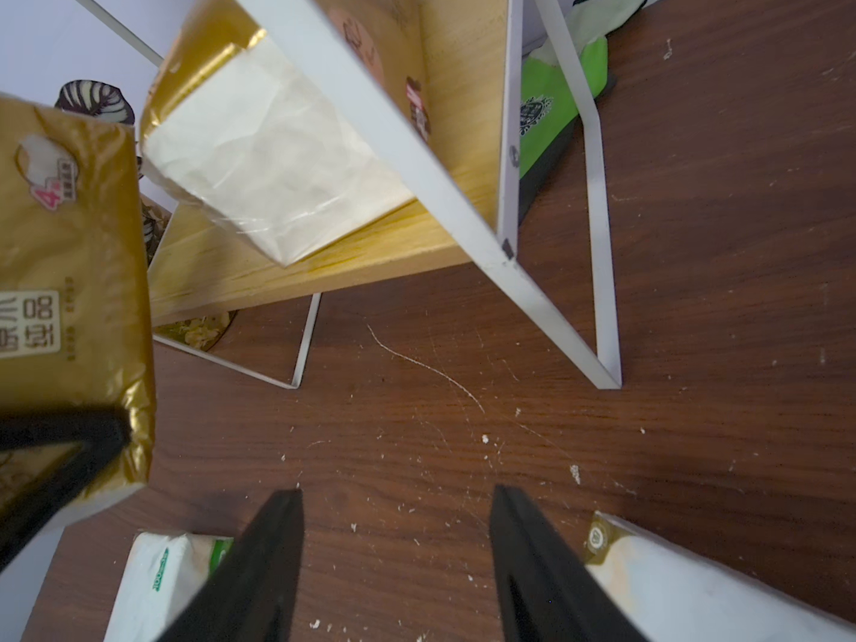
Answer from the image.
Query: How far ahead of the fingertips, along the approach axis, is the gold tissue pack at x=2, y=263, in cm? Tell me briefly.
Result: 7.0 cm ahead.
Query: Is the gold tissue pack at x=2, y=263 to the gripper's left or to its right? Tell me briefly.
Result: Easy: left.
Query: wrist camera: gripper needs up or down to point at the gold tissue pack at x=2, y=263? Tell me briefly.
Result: Camera frame says up.
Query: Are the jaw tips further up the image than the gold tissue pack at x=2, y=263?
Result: No.
